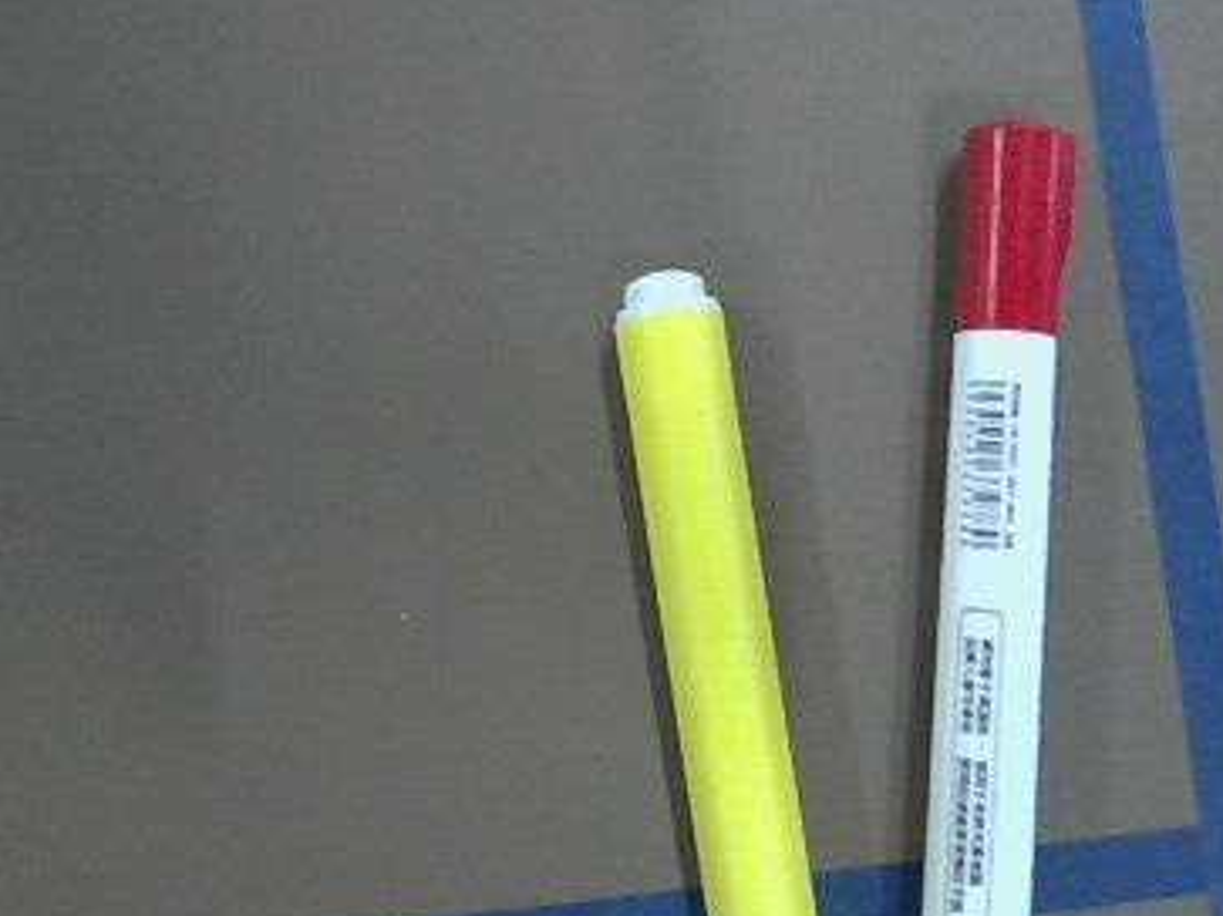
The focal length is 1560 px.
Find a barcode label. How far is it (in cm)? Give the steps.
Location: (988, 399)
Edges: (982, 548), (993, 383)
Apparent size = sqrt((993 - 982)^2 + (548 - 383)^2) = 165 px
Physical size: about 2.4 cm
Depth = focal length * physical size / apparent size = 1560 * 2.4 / 165 = 22.7 cm
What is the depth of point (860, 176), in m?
0.24
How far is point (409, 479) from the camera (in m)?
0.23
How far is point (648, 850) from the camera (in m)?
0.23
